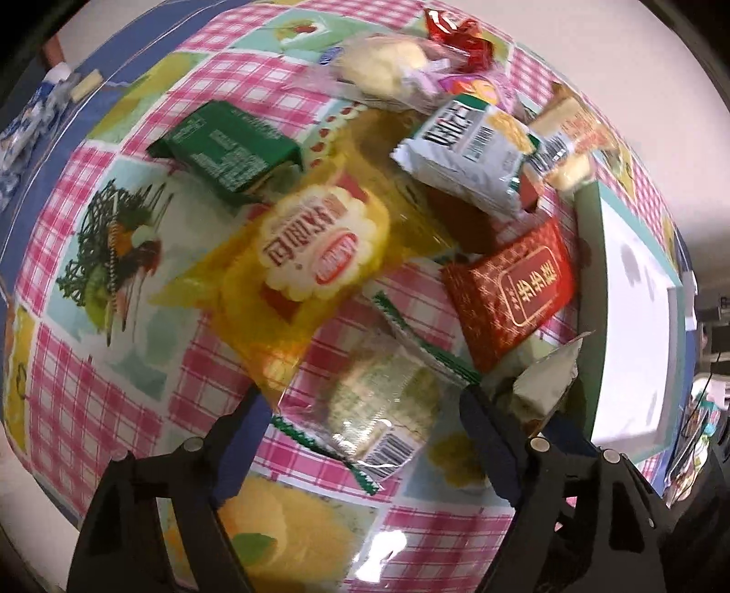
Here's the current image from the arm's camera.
Query: Camera-wise, point (163,392) or point (501,91), which is closer?
a) point (163,392)
b) point (501,91)
Result: a
Query: Camera-wise, point (154,302) or point (430,203), which is closer?
a) point (154,302)
b) point (430,203)
Result: a
Query: Camera-wise, point (427,294) or point (236,451), which is closer?
a) point (236,451)
b) point (427,294)
Result: a
Query: How far do you reckon point (154,302) is from point (501,91)?
a) 9.1 inches
b) 5.6 inches
Result: a
Query: What's the distance to point (359,74) from the camera position?
a) 8.6 inches
b) 4.2 inches
c) 17.4 inches
Result: b
Query: How long would a straight line from point (236,451) to point (163,392) be?
a) 1.7 inches
b) 6.1 inches
c) 0.9 inches
d) 3.2 inches
Result: a
Query: Taking depth into account, what's the distance between point (427,294) and point (359,74)?
a) 4.8 inches
b) 10.3 inches
c) 2.3 inches
Result: a
